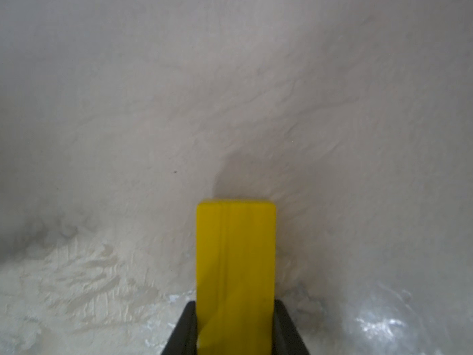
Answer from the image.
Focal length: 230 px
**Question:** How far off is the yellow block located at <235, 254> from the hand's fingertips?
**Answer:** Estimated at 0.029 metres.

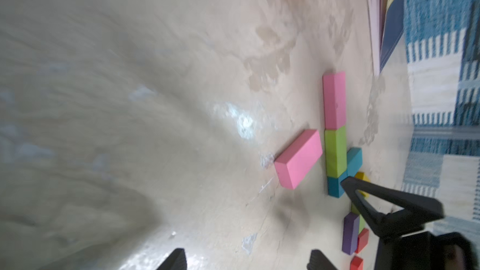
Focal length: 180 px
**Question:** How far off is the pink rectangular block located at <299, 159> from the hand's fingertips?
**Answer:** Estimated at 0.098 metres.

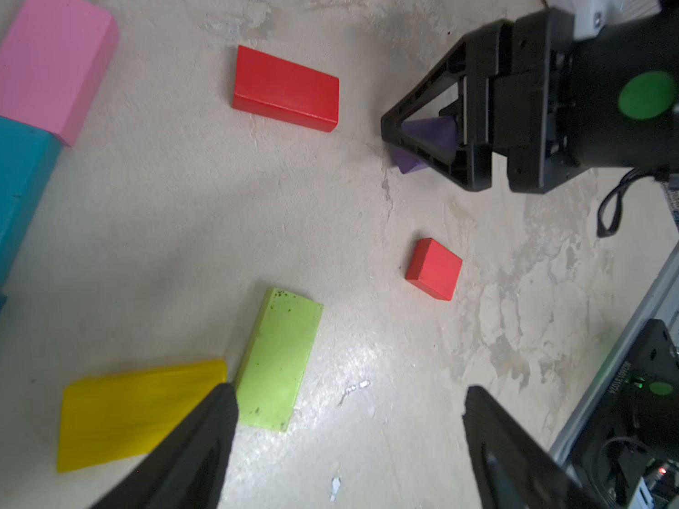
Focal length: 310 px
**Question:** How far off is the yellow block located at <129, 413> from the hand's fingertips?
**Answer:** Estimated at 0.098 metres.

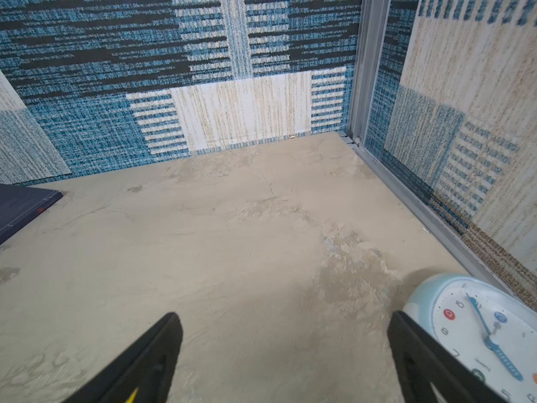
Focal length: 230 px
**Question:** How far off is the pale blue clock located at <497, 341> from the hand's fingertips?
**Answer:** Estimated at 0.171 metres.

